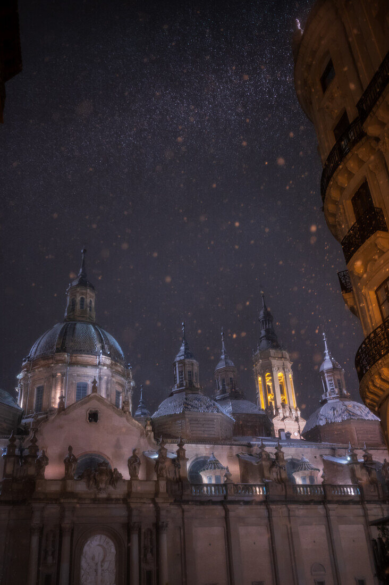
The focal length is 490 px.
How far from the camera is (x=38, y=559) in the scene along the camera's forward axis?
93.0 feet

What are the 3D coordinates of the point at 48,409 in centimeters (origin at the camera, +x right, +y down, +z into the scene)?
(-1430, 1143, 4784)

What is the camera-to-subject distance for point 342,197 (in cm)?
2028

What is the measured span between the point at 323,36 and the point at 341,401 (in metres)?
49.8

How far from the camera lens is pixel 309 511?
119 feet

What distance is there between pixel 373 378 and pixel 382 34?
12907 millimetres

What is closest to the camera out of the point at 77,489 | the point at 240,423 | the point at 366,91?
the point at 366,91

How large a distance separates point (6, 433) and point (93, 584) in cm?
1983

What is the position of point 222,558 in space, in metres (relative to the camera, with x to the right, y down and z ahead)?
(1.86, 17.76, 32.59)

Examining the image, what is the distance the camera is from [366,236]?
17.7 m

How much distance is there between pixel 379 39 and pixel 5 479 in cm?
3141

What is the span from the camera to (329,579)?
3378 cm

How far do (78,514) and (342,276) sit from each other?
21.9 meters

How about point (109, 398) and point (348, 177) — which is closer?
point (348, 177)

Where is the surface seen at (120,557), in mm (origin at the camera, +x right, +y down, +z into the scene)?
(-4622, 16484, 30438)

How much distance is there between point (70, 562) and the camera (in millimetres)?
28906

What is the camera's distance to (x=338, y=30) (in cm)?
2148

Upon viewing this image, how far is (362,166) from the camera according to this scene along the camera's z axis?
61.1 feet

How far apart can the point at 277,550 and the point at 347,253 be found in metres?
24.1

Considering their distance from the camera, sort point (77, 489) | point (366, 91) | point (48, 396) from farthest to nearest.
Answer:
point (48, 396) → point (77, 489) → point (366, 91)

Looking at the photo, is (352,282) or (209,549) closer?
(352,282)

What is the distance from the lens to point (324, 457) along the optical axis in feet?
151

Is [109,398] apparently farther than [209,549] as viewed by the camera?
Yes
